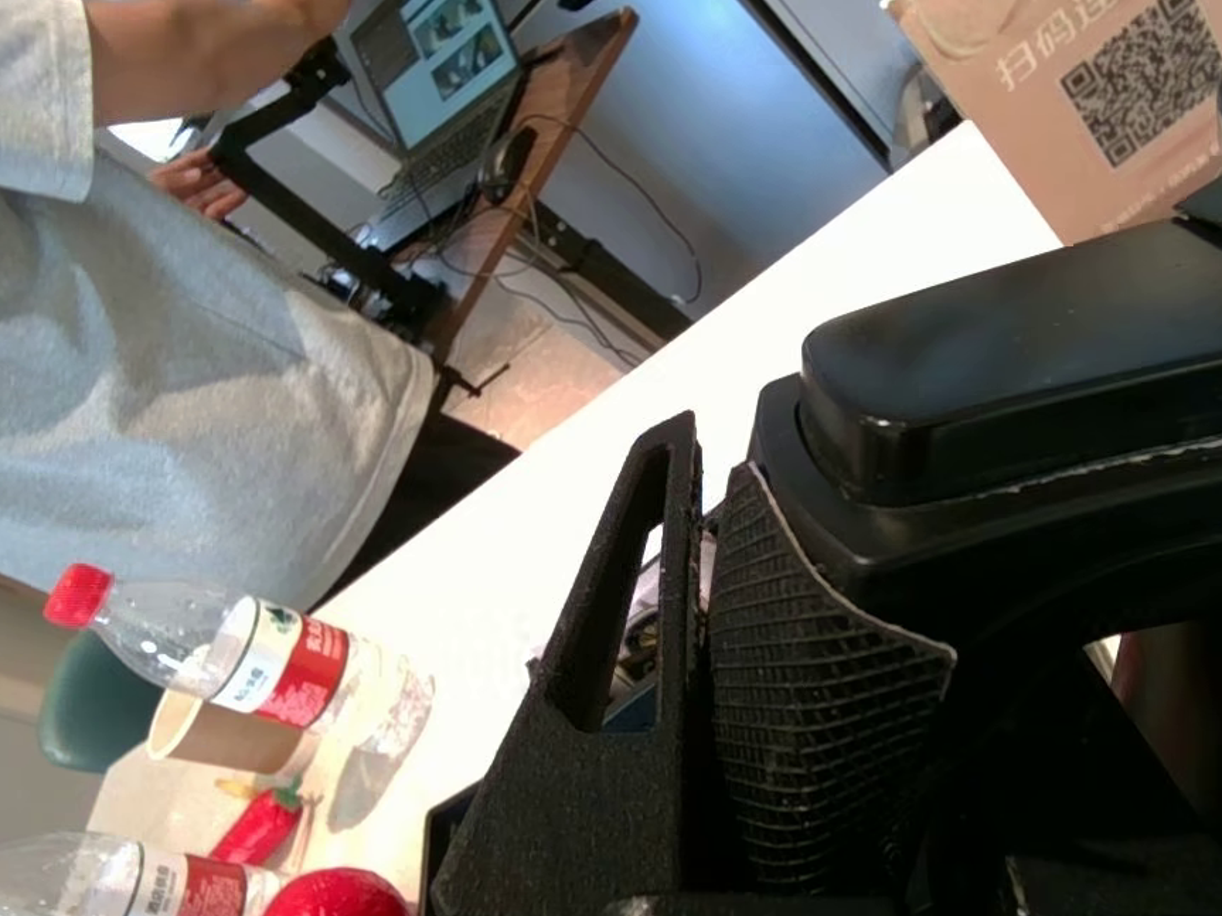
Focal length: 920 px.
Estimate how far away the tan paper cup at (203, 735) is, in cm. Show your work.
Physical size ≈ 10.3 cm
Endpoints: (151, 721), (290, 760)
Apparent size = √((290 − 151)² + (760 − 721)²) = 144 px
Distance from the camera = focal length × physical size ÷ apparent size = 920 × 10.3 ÷ 144 = 65.8 cm
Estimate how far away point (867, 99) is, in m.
1.660
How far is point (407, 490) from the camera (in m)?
0.933
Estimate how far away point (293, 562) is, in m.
0.875
